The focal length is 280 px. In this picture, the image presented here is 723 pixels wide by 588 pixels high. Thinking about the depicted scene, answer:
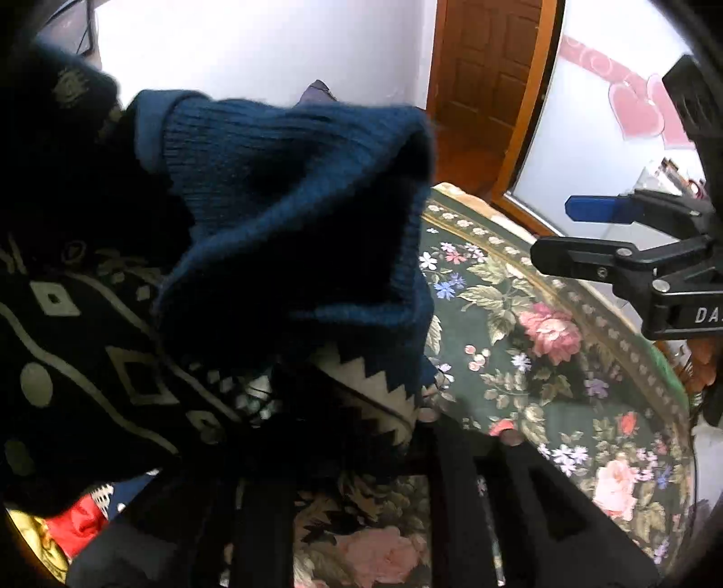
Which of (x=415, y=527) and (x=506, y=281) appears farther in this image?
(x=506, y=281)

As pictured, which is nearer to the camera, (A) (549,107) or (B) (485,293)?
(B) (485,293)

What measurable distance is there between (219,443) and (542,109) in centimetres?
117.3

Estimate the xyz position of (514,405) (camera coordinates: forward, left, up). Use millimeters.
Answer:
(133, -88, -66)

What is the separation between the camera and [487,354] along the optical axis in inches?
6.07

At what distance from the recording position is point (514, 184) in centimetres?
99.5

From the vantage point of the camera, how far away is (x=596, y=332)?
15.9 centimetres

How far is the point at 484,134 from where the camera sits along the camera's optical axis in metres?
1.48

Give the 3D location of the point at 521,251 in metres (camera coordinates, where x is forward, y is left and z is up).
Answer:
(0.210, -0.138, 0.034)

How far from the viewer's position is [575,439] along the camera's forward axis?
0.11 meters

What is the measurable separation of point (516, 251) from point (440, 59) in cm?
190.1

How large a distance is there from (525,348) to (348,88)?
5.424 feet

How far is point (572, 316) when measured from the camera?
0.17 meters

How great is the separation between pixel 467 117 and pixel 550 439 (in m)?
1.95

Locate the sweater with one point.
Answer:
(253, 253)

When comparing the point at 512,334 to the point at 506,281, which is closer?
the point at 512,334

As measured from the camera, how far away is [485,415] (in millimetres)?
131

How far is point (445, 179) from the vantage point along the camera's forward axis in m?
1.23
